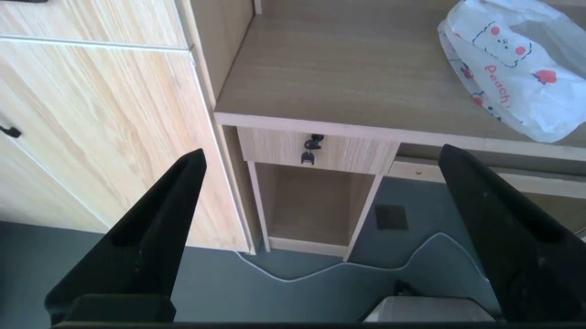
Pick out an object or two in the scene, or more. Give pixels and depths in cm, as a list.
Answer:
- bag [517, 63]: 41.4 cm
- open cubby [311, 206]: 108.5 cm

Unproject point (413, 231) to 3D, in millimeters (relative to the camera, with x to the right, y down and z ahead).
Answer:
(481, 245, 1162)

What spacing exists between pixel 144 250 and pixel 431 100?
0.524 m

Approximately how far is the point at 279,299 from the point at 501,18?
1.000m

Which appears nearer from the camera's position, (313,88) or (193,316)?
(313,88)

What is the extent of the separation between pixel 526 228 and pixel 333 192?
1.038 meters

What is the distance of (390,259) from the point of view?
1.105 m

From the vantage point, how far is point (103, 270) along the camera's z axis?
7.4 cm

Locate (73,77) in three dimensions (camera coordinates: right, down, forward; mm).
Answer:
(-344, -147, 457)

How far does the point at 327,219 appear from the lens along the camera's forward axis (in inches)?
41.52

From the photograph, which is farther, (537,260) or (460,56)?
(460,56)

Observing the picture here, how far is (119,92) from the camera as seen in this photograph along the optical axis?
47.7cm

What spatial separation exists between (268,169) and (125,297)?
784 millimetres

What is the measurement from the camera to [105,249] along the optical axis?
0.079 metres

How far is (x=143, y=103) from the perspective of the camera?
1.619ft

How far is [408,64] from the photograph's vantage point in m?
0.552

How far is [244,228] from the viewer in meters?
0.893

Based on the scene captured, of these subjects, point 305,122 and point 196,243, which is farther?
point 196,243
